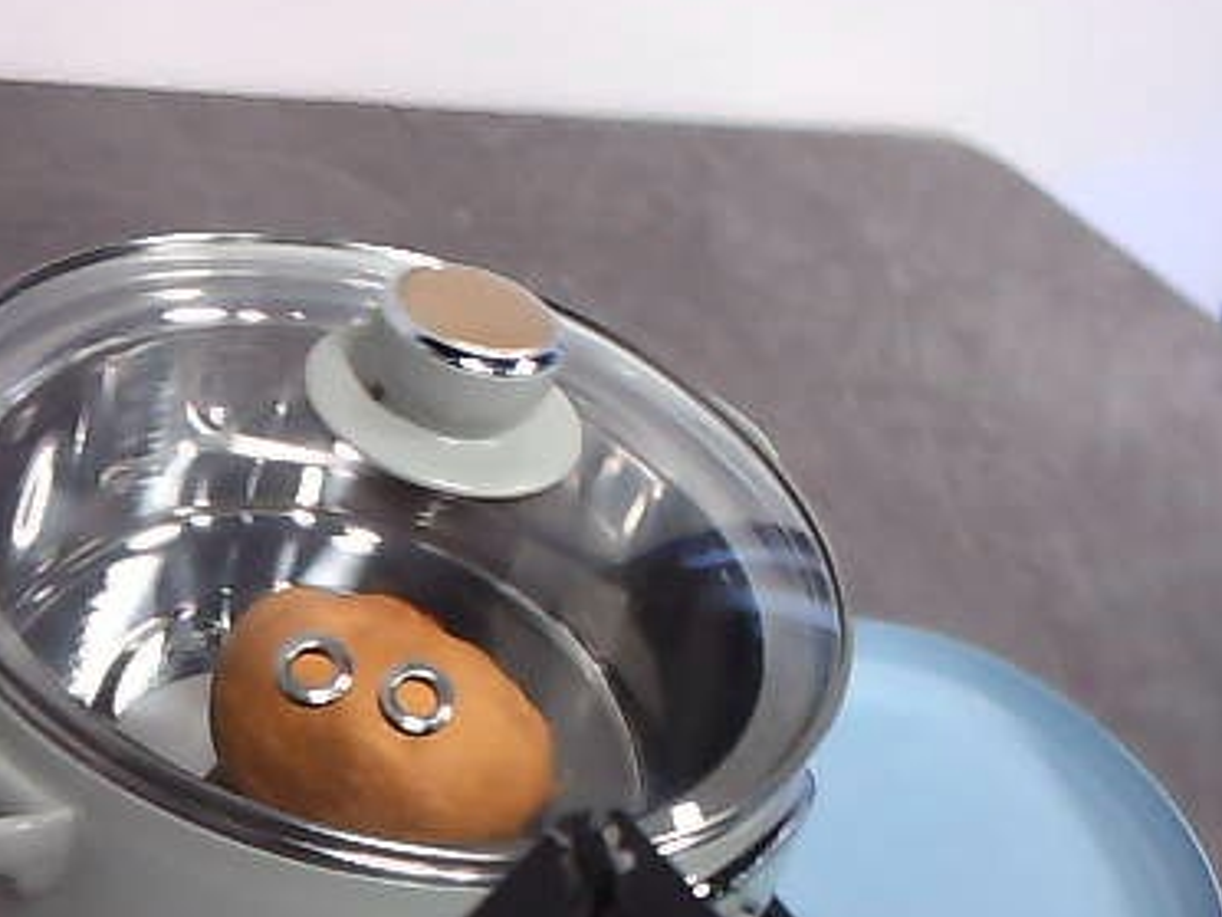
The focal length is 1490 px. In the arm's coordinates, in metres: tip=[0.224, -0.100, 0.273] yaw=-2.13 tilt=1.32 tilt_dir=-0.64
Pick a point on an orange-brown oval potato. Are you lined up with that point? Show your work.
Orange-brown oval potato: pixel (471, 780)
Going straight down, the gripper lands: below the picture
Gap right in the picture: about 0.018 m
Gap up in the picture: about 0.167 m
Picture right, in the arm's axes = (cos(yaw), sin(yaw)) = (cos(-2.13), sin(-2.13)) = (-0.531, -0.848)
Picture up, in the arm's axes = (-sin(yaw), cos(yaw)) = (0.848, -0.531)
Move = gap right * picture right + gap up * picture up = 0.018 * (-0.531, -0.848) + 0.167 * (0.848, -0.531) = (0.132, -0.104) m
New position = tip + move = (0.224, -0.100) + (0.132, -0.104) = (0.356, -0.204) m
Length of the move = sqrt(0.132^2 + (-0.104)^2) = 0.168 m
Lined up (within 0.02 m)? 0.168 >= 0.02, so no
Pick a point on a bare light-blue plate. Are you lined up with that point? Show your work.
Bare light-blue plate: pixel (996, 879)
Going straight down, the gripper lands: below the picture
Gap right in the picture: about 0.233 m
Gap up in the picture: about 0.279 m
Picture right, in the arm's axes = (cos(yaw), sin(yaw)) = (cos(-2.13), sin(-2.13)) = (-0.531, -0.848)
Picture up, in the arm's axes = (-sin(yaw), cos(yaw)) = (0.848, -0.531)
Move = gap right * picture right + gap up * picture up = 0.233 * (-0.531, -0.848) + 0.279 * (0.848, -0.531) = (0.113, -0.346) m
New position = tip + move = (0.224, -0.100) + (0.113, -0.346) = (0.337, -0.446) m
Length of the move = sqrt(0.113^2 + (-0.346)^2) = 0.364 m
Lined up (within 0.02 m)? 0.364 >= 0.02, so no
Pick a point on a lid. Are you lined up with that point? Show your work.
Lid: pixel (179, 428)
Going straight down, the gripper lands: below the picture
Gap right in the picture: about -0.078 m
Gap up in the picture: about 0.289 m
Picture right, in the arm's axes = (cos(yaw), sin(yaw)) = (cos(-2.13), sin(-2.13)) = (-0.531, -0.848)
Picture up, in the arm's axes = (-sin(yaw), cos(yaw)) = (0.848, -0.531)
Move = gap right * picture right + gap up * picture up = -0.078 * (-0.531, -0.848) + 0.289 * (0.848, -0.531) = (0.286, -0.087) m
New position = tip + move = (0.224, -0.100) + (0.286, -0.087) = (0.510, -0.187) m
Length of the move = sqrt(0.286^2 + (-0.087)^2) = 0.299 m
Lined up (within 0.02 m)? 0.299 >= 0.02, so no
